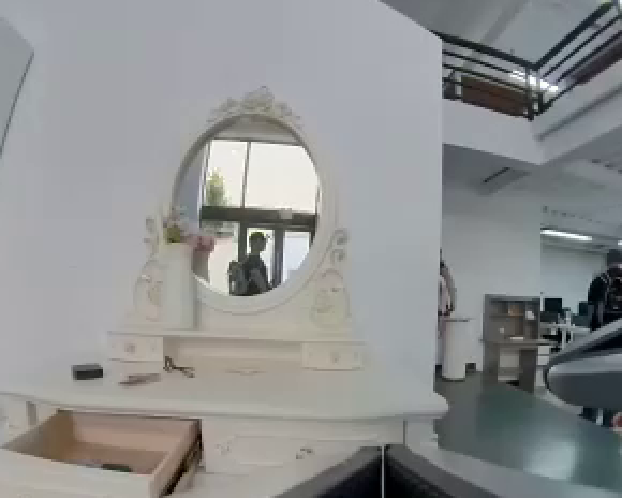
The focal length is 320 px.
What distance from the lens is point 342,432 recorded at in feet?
1.82

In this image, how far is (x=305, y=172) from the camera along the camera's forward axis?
1075 mm

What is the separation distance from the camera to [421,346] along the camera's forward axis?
1.01 meters

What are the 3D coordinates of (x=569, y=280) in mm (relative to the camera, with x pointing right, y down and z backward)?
(4061, 387, -4088)

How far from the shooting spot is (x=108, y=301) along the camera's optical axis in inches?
38.62

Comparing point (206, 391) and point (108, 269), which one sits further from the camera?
point (108, 269)

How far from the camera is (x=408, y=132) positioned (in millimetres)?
1105

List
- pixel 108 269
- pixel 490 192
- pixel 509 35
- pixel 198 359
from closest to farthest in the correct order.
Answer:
pixel 198 359 → pixel 108 269 → pixel 509 35 → pixel 490 192

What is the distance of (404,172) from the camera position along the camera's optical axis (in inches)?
42.63

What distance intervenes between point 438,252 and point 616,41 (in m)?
3.06

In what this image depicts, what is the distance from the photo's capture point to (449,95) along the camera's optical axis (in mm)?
3046

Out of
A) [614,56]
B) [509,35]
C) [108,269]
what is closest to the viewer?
[108,269]

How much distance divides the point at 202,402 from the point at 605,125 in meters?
3.18

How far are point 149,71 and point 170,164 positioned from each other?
0.38 meters

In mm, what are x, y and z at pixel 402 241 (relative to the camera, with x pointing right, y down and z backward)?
(300, -29, -1051)

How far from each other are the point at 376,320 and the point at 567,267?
16.179 feet

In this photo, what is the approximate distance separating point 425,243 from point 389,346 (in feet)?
1.23

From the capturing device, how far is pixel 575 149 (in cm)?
234.8

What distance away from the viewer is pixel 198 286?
38.66 inches

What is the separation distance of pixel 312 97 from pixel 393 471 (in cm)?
114.6

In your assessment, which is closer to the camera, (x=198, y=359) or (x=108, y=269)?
(x=198, y=359)

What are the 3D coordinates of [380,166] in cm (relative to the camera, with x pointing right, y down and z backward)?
(22.7, -28.4, -107.5)

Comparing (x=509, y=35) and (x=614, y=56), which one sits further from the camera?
(x=509, y=35)
